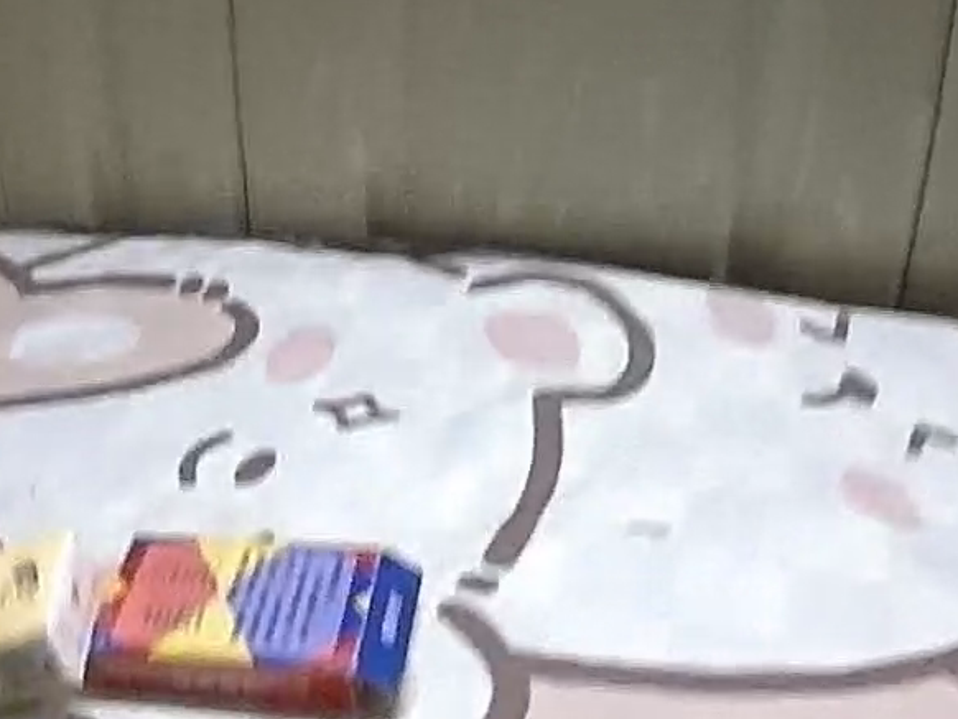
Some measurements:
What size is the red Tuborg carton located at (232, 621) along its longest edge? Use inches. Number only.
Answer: 4.0
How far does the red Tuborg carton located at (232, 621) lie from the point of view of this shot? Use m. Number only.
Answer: 0.388
